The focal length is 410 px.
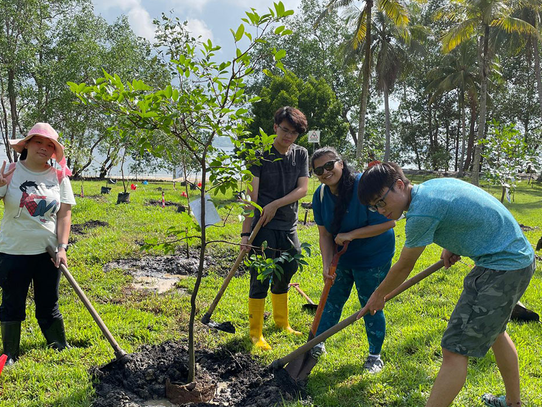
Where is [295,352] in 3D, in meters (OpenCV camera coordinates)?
(0.17, 1.05, 2.84)

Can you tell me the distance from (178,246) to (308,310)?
3.25 m

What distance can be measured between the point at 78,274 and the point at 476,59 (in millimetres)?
26720

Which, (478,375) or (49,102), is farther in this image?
(49,102)

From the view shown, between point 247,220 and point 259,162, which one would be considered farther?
point 247,220

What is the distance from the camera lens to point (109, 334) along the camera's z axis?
9.88ft

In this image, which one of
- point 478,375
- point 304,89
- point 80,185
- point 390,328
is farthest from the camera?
point 304,89

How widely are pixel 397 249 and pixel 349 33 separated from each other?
78.9 feet

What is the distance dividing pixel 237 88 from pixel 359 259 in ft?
5.10

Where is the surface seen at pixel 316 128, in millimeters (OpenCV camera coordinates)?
(2263, -3745, 20606)

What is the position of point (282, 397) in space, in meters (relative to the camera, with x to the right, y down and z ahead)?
(0.07, 1.30, 2.70)

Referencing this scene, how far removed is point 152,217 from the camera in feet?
28.9

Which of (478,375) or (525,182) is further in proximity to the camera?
(525,182)

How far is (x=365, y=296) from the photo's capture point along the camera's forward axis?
10.3ft

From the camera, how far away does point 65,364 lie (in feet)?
10.2

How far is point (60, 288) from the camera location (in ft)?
15.6

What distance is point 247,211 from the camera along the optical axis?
2.74 m

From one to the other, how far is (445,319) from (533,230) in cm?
686

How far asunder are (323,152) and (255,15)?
1.10 meters

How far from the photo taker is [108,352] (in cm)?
331

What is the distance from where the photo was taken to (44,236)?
9.93ft

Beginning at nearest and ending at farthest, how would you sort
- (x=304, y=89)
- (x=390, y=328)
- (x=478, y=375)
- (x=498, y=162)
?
(x=478, y=375)
(x=390, y=328)
(x=498, y=162)
(x=304, y=89)

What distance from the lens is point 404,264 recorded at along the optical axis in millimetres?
2221
